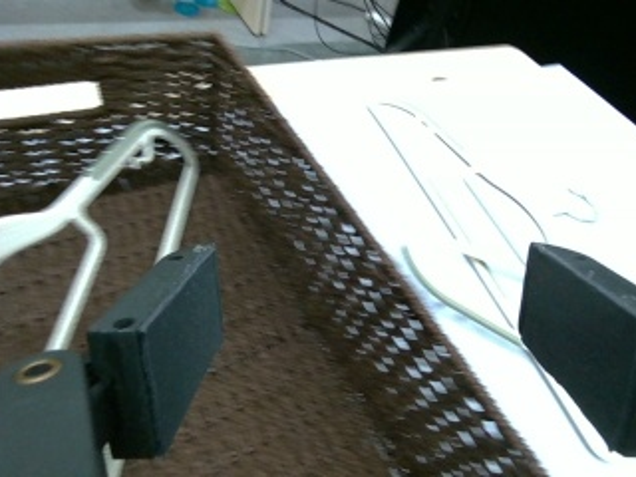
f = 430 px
Could you figure out which of the point at (56, 144) and the point at (476, 110) is farther away?
point at (476, 110)
How far away from the viewer does the point at (148, 138) sit, in millimetres? Digits only.
333
Work out which of the point at (253, 237) and the point at (42, 311) is closer to the camera.
point at (42, 311)
Please tell me the depth of the point at (261, 158) as seen from the camera. Answer in millimetres. Digits only.
301
What's the depth of the point at (62, 267) in this frame, in millimetres? Digits only.
300
